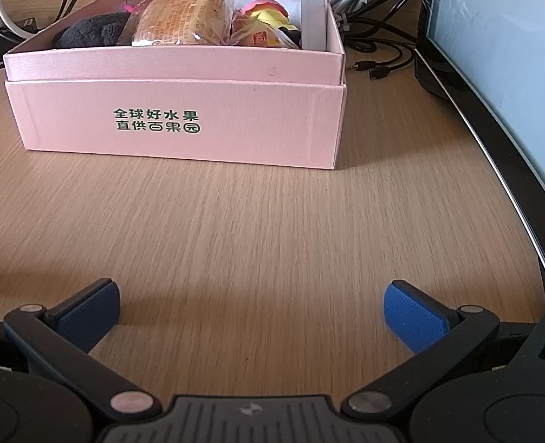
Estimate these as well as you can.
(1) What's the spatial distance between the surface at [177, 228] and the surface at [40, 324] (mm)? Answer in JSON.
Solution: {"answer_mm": 106}
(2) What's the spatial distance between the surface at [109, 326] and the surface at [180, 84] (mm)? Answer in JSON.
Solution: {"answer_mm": 120}
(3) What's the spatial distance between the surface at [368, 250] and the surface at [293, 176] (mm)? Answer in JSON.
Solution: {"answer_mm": 60}
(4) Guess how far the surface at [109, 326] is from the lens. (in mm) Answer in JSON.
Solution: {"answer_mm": 124}
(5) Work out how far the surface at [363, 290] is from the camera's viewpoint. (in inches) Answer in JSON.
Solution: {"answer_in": 6.3}
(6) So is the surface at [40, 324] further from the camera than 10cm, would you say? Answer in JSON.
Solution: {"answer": false}
